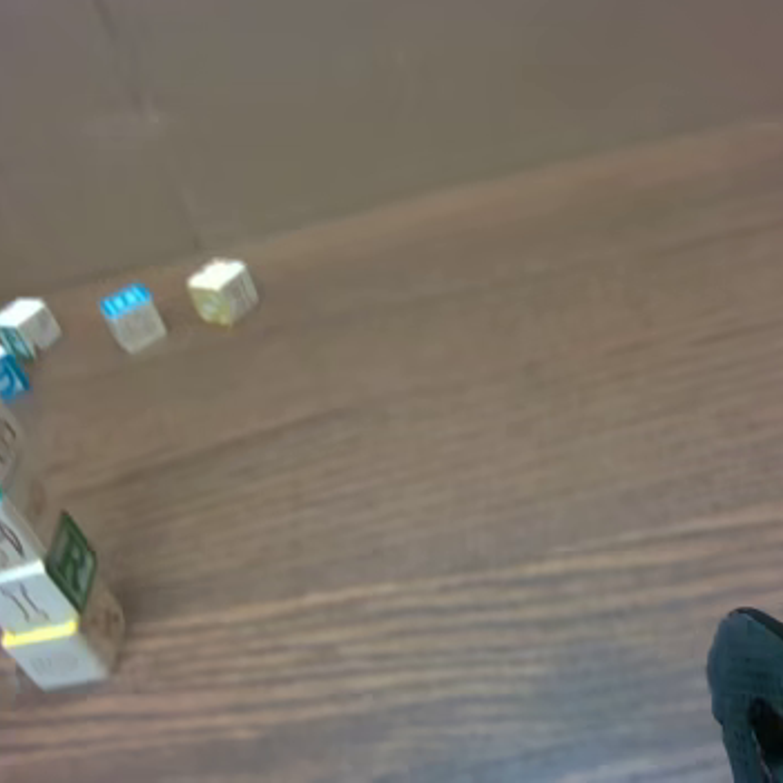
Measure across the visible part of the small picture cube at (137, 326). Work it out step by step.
Actual span ≈ 3.8 cm
Endpoints: (121, 293), (147, 345)
Span in pixels = sqrt((147 - 121)^2 + (345 - 293)^2) = 58 px
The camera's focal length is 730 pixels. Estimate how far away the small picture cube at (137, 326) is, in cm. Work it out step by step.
Distance from the camera = focal length * actual span / span in pixels = 730 * 3.8 / 58 = 47.8 cm
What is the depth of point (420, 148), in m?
0.567
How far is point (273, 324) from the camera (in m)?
0.472
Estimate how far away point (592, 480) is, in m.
0.298
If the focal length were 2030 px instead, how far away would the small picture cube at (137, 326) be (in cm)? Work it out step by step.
Distance from the camera = focal length * actual span / span in pixels = 2030 * 3.8 / 58 = 133.0 cm
